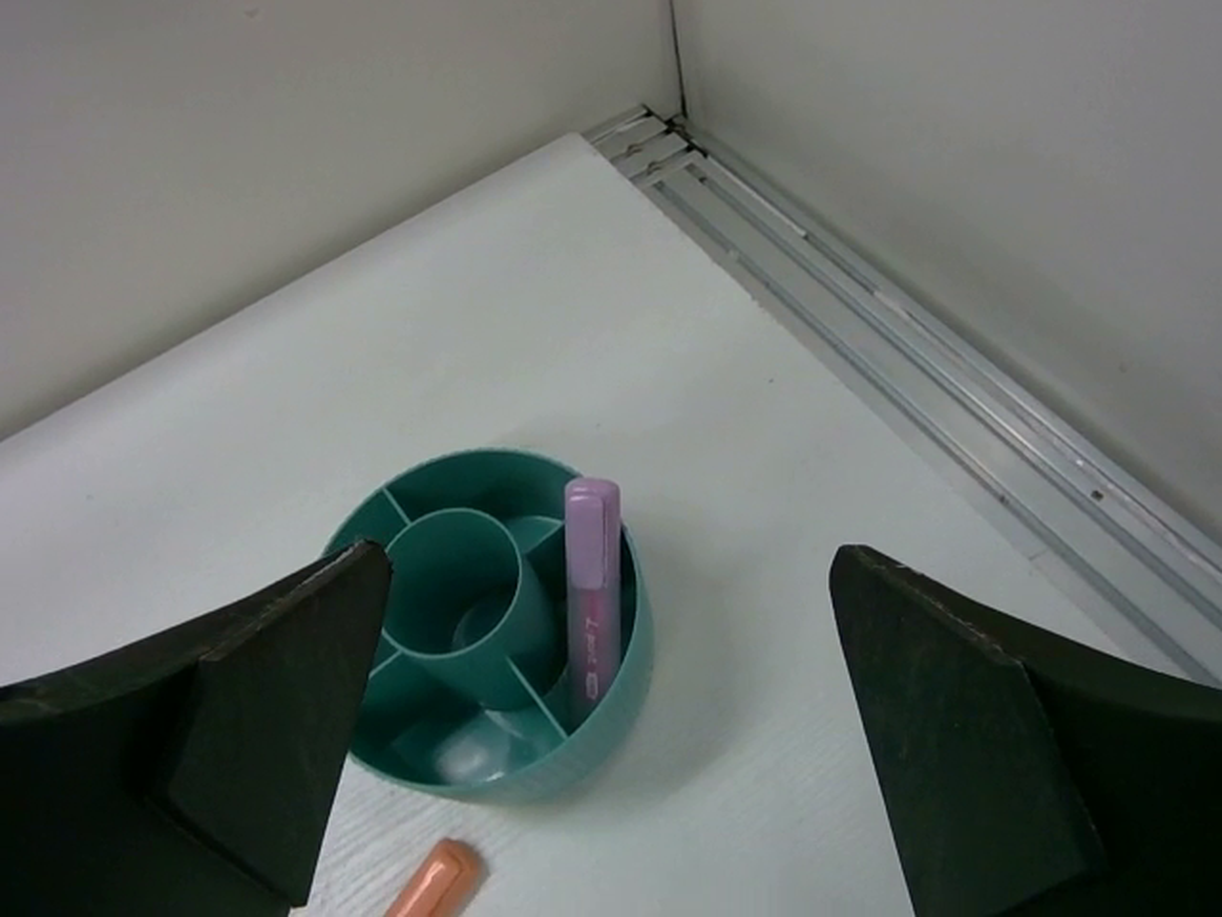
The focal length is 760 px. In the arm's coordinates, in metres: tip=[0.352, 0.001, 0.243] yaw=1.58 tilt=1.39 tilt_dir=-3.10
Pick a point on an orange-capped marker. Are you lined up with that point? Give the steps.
Orange-capped marker: at (443, 883)
Going straight down, the gripper lands at: (689, 757)
Gap right in the picture ~ -0.111 m
Gap up in the picture ~ -0.054 m
Picture right, in the arm's axes = (cos(yaw), sin(yaw)) = (cos(1.58), sin(1.58)) = (-0.009, 1.000)
Picture up, in the arm's axes = (-sin(yaw), cos(yaw)) = (-1.000, -0.009)
Move = gap right * picture right + gap up * picture up = -0.111 * (-0.009, 1.000) + (-0.054) * (-1.000, -0.009) = (0.055, -0.111) m
Goal = tip + move = (0.352, 0.001) + (0.055, -0.111) = (0.407, -0.110) m
Length of the move = sqrt(0.055**2 + (-0.111)**2) = 0.124 m
Lined up (within 0.02 m)? 0.124 >= 0.02, so no
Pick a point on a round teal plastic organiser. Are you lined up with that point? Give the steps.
Round teal plastic organiser: at (430, 734)
Going straight down, the gripper lands at: (689, 757)
Gap right in the picture ~ -0.120 m
Gap up in the picture ~ 0.009 m
Picture right, in the arm's axes = (cos(yaw), sin(yaw)) = (cos(1.58), sin(1.58)) = (-0.009, 1.000)
Picture up, in the arm's axes = (-sin(yaw), cos(yaw)) = (-1.000, -0.009)
Move = gap right * picture right + gap up * picture up = -0.120 * (-0.009, 1.000) + 0.009 * (-1.000, -0.009) = (-0.008, -0.120) m
Goal = tip + move = (0.352, 0.001) + (-0.008, -0.120) = (0.344, -0.119) m
Length of the move = sqrt((-0.008)**2 + (-0.120)**2) = 0.120 m
Lined up (within 0.02 m)? 0.120 >= 0.02, so no
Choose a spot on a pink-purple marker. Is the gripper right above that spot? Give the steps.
Pink-purple marker: at (592, 501)
Going straight down, the gripper lands at: (689, 757)
Gap right in the picture ~ -0.025 m
Gap up in the picture ~ 0.078 m
Picture right, in the arm's axes = (cos(yaw), sin(yaw)) = (cos(1.58), sin(1.58)) = (-0.009, 1.000)
Picture up, in the arm's axes = (-sin(yaw), cos(yaw)) = (-1.000, -0.009)
Move = gap right * picture right + gap up * picture up = -0.025 * (-0.009, 1.000) + 0.078 * (-1.000, -0.009) = (-0.078, -0.026) m
Goal = tip + move = (0.352, 0.001) + (-0.078, -0.026) = (0.274, -0.025) m
Length of the move = sqrt((-0.078)**2 + (-0.026)**2) = 0.082 m
Lined up (within 0.02 m)? 0.082 >= 0.02, so no
